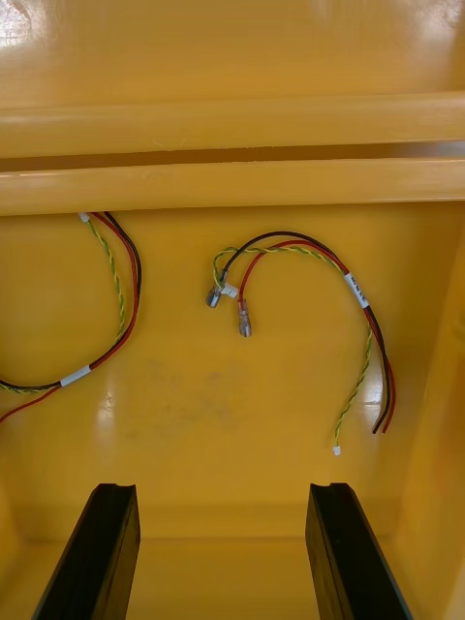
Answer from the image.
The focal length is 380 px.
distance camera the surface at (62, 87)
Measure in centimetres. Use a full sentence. The distance from the camera to the surface at (62, 87) is 17.7 cm.
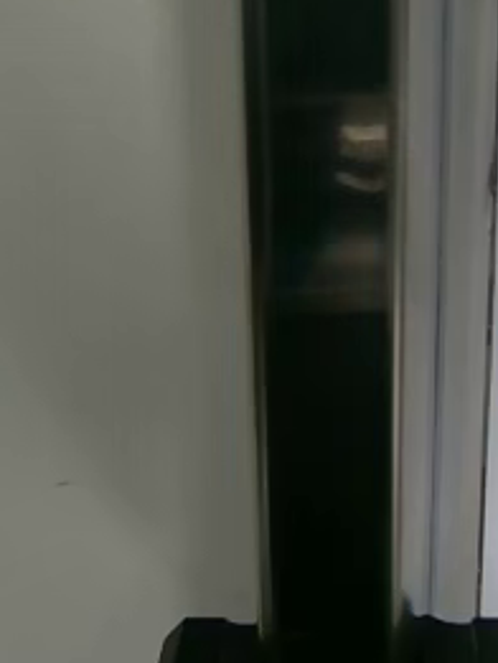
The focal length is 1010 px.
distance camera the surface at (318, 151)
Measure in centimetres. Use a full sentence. The distance from the camera to the surface at (318, 151) is 7.2 cm.
